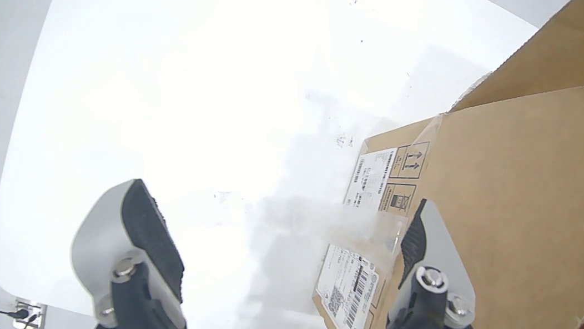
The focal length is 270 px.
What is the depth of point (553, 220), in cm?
11.3
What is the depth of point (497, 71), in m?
0.171
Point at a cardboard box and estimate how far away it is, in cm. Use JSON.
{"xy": [534, 171], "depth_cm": 12.5}
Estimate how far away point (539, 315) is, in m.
0.107
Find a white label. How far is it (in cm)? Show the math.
Position in the image: (347, 281)
Edges: (334, 323), (356, 254)
Span in pixels = √((356 - 334)² + (323 - 254)²) = 72 px
Real span ≈ 7.7 cm
Depth = focal length × real span / span in pixels = 270 × 7.7 / 72 = 28.9 cm
